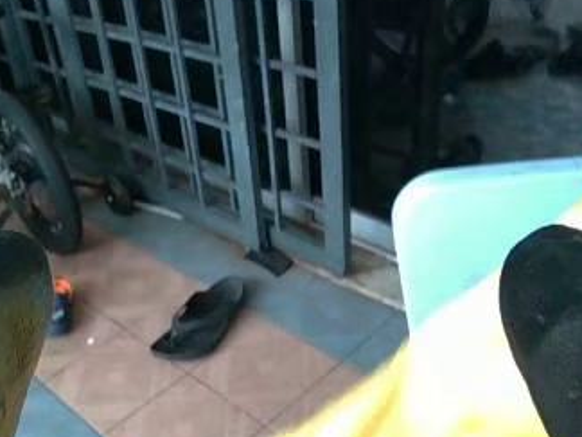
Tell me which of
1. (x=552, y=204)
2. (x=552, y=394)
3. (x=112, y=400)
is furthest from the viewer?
(x=112, y=400)

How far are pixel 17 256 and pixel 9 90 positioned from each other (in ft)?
4.851

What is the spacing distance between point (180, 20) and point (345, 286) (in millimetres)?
591

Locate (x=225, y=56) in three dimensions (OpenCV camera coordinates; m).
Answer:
(-0.117, -0.286, 1.289)

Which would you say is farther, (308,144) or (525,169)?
(308,144)

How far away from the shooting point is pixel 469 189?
505 mm

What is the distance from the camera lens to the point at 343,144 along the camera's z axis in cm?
125.6

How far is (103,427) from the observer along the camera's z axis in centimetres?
113.1

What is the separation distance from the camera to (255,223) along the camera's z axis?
1.428 m

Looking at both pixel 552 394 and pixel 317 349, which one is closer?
pixel 552 394

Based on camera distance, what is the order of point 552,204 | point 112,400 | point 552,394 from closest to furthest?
point 552,394
point 552,204
point 112,400

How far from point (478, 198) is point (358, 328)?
807 mm

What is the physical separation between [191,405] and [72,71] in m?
0.871

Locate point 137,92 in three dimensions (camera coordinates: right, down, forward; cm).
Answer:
(-32.8, -26.7, 153.2)

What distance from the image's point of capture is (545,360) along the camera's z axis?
0.091 m

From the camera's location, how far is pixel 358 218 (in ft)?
4.726

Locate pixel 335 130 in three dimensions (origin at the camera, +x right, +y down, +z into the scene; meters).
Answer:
(0.073, -0.148, 1.240)

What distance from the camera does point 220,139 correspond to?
1.467 metres

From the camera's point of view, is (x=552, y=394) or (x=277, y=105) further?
(x=277, y=105)

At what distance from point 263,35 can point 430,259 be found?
0.842m

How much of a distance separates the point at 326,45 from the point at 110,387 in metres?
0.666

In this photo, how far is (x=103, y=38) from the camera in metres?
1.523

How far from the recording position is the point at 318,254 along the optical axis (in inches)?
54.59
